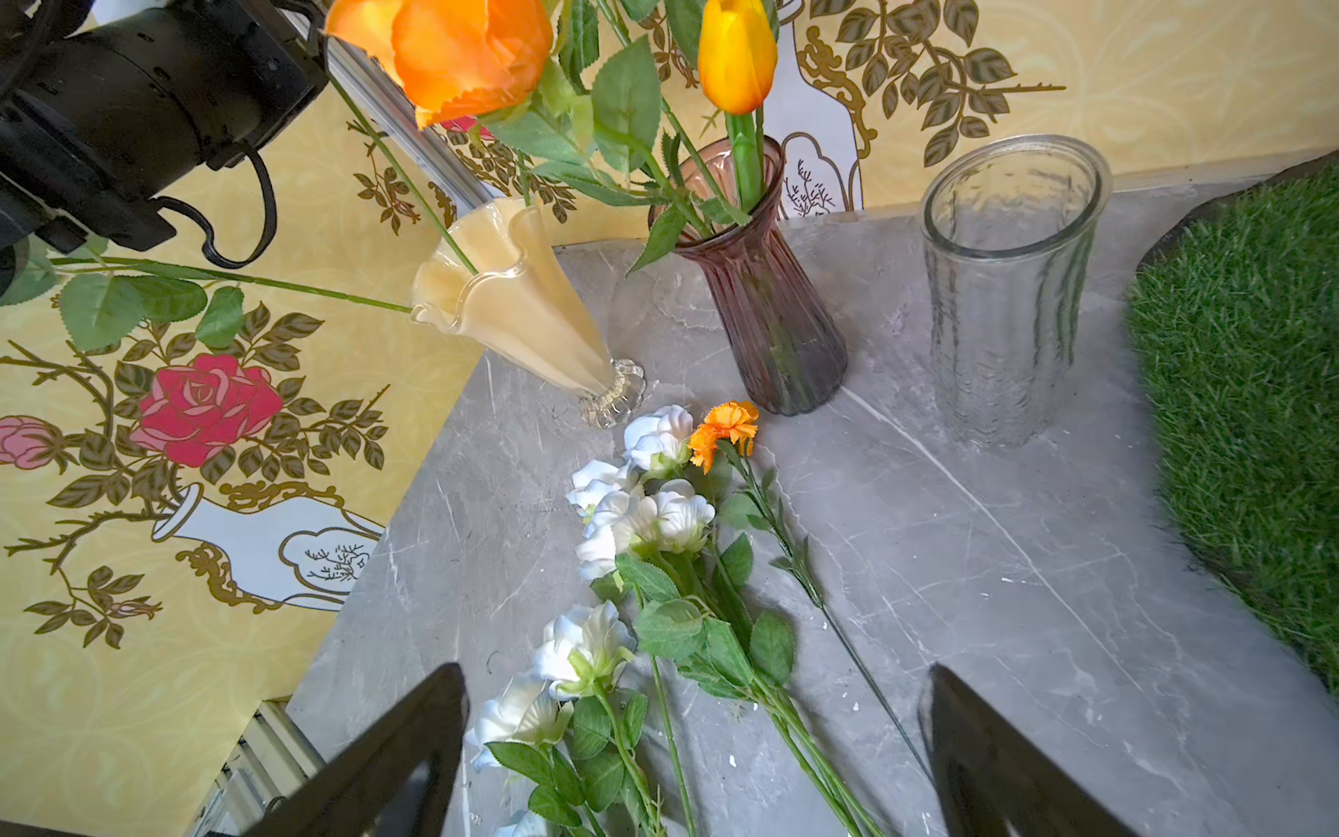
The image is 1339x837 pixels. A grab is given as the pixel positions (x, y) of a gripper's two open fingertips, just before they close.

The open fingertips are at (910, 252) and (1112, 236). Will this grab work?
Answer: Yes

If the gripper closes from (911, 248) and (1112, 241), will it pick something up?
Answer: Yes

